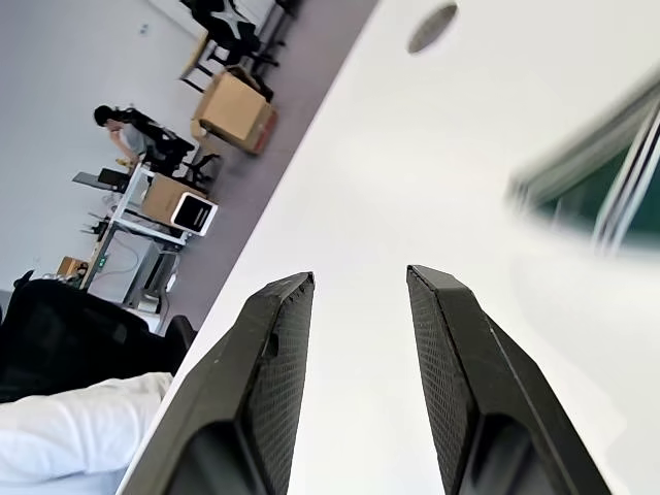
Of point column 431, row 382 and the round grey disc at column 432, row 27, is the latter farther from the camera?
=> Yes
Taking depth into account, what's the distance between point column 255, row 333 and point column 525, row 371?
=> Approx. 53mm
What's the z-distance of point column 525, row 371 from the camera?
=> Approx. 58mm
nearer the camera? point column 428, row 36 or point column 248, row 355
=> Point column 248, row 355
the depth at point column 255, row 333?
=> Approx. 65mm
Depth estimate for point column 473, row 321, please.
=> Approx. 65mm
Point column 433, row 381 — depth?
=> Approx. 72mm
